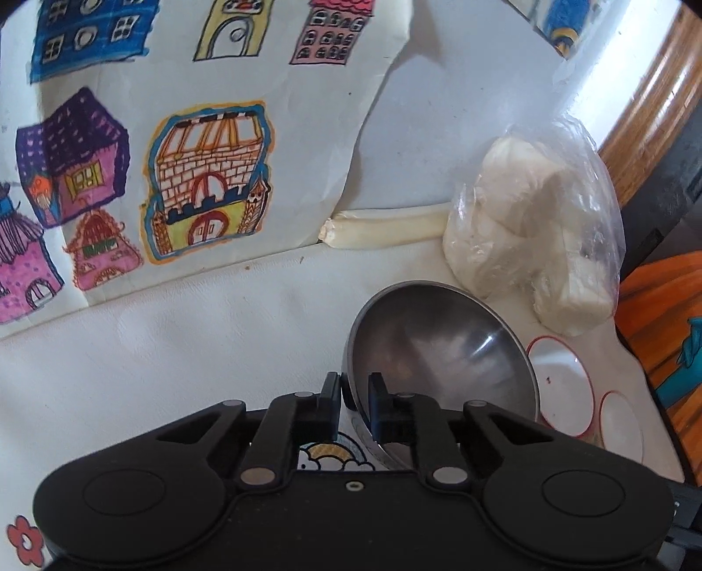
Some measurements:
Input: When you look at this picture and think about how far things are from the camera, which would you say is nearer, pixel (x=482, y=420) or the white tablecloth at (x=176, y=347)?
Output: pixel (x=482, y=420)
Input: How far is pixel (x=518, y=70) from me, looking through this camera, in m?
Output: 0.216 metres
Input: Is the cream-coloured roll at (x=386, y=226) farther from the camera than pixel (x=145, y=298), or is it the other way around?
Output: the cream-coloured roll at (x=386, y=226)
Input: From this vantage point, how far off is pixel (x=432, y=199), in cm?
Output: 30.8 centimetres
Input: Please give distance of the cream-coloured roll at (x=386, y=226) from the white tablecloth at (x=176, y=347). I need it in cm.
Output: 18.8 centimetres
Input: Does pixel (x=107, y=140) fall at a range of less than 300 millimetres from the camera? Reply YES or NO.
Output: YES
